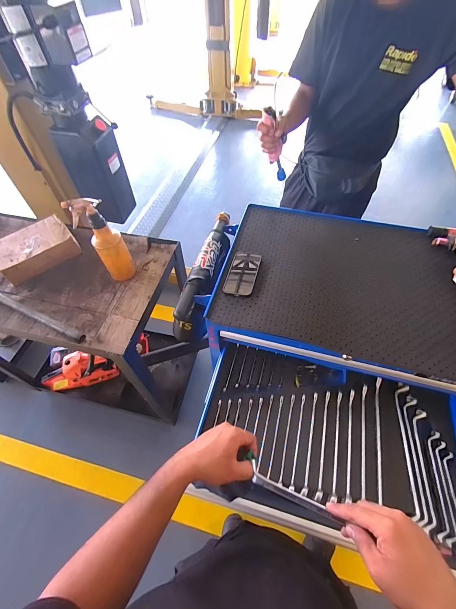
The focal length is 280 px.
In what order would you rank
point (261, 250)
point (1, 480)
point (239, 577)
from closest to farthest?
point (239, 577)
point (261, 250)
point (1, 480)

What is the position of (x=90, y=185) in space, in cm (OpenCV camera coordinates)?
(-59.7, -51.6, 121.9)

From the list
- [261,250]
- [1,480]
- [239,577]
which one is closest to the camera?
[239,577]

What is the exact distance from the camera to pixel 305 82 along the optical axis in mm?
1010

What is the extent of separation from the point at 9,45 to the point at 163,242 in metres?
0.751

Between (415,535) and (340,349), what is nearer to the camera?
(415,535)

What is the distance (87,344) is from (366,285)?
2.550 feet

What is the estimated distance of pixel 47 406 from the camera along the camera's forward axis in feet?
5.037

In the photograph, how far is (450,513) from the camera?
0.570 metres

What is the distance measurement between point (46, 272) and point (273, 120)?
89.2cm

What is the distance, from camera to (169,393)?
1515mm

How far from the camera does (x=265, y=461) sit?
0.633m

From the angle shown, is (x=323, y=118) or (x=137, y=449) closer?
(x=323, y=118)

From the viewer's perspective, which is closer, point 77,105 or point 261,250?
point 261,250

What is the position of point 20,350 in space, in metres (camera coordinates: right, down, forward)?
(-1.214, 0.268, 1.642)

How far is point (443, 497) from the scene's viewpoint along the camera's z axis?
58.8 centimetres

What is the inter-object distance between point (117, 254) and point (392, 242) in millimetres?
816

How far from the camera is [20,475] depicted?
132.0 centimetres

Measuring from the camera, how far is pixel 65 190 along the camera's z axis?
51.59 inches

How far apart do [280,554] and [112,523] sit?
236 mm

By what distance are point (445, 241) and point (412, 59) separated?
0.562 metres

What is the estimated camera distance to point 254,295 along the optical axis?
69.4cm

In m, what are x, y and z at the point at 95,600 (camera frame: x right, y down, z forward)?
(-0.156, 0.349, 0.332)
